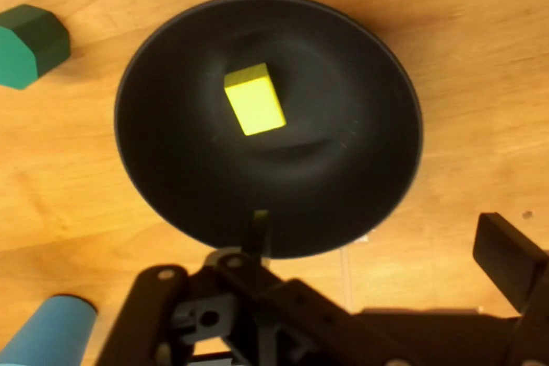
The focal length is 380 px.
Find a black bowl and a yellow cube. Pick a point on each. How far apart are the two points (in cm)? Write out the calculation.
Black bowl: at (329, 172), depth ≈ 29.0 cm
Yellow cube: at (256, 102), depth ≈ 23.9 cm
Difference across the image ≈ 6.6 cm
Depth difference = 29.0 − 23.9 = 5.1 cm
Distance = √(difference across the image² + depth difference²) = √(6.6² + 5.1²) = 8.3 cm
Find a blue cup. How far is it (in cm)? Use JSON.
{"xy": [49, 331], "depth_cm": 37.2}
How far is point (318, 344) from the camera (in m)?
0.078
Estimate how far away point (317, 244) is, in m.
0.267
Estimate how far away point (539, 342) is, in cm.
7.6
